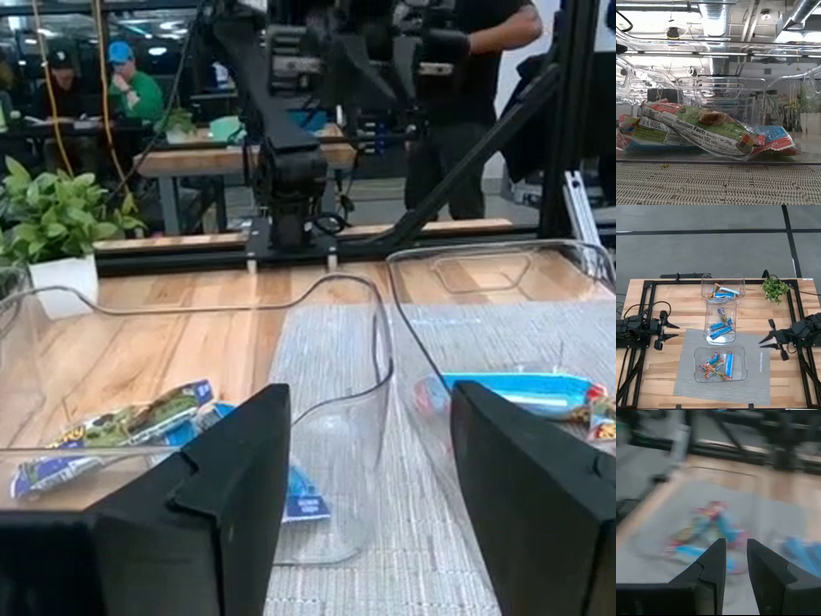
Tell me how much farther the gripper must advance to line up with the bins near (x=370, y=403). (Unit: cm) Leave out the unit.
28.9
